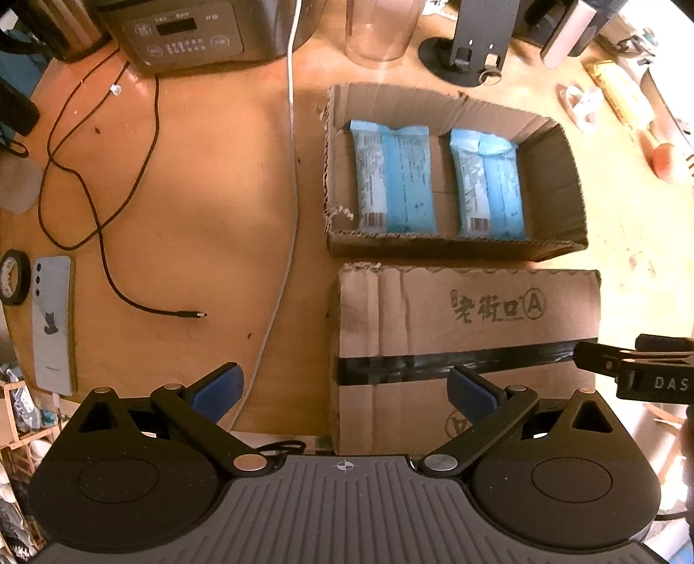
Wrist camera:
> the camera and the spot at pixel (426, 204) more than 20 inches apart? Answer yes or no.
No
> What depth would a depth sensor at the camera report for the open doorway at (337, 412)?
Not visible
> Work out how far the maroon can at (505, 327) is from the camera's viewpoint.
Not in this picture
